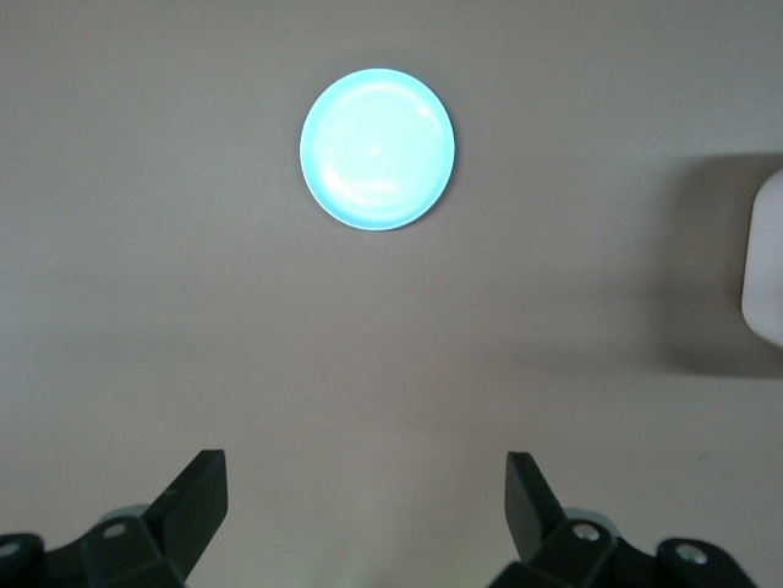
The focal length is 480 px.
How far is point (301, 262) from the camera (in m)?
0.609
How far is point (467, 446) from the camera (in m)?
0.619
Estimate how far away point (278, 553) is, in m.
0.680
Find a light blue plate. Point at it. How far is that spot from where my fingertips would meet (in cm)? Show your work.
Where the fingertips would meet: pixel (365, 478), depth ≈ 16.4 cm
Light blue plate: pixel (376, 147), depth ≈ 56.9 cm
Forward = object depth - fingertip depth = 56.9 - 16.4 = 40.5 cm
Right of the fingertips ≈ -1.3 cm
Down from the fingertips ≈ -24.4 cm
Straight-line distance = sqrt(forward^2 + right^2 + down^2) = sqrt(40.5^2 + (-1.3)^2 + (-24.4)^2) = 47.3 cm
